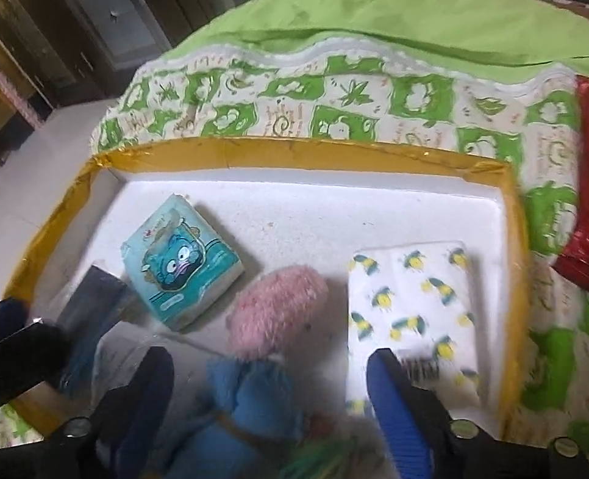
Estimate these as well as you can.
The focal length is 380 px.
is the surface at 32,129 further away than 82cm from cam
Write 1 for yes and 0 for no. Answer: 1
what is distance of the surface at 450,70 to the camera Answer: approximately 22.4cm
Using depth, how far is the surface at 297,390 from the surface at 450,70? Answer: approximately 22.3cm
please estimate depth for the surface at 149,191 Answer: approximately 27.2cm
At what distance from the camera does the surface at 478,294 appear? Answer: approximately 16.1cm
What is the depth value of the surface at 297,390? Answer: approximately 16.4cm
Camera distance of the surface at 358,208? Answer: approximately 20.7cm
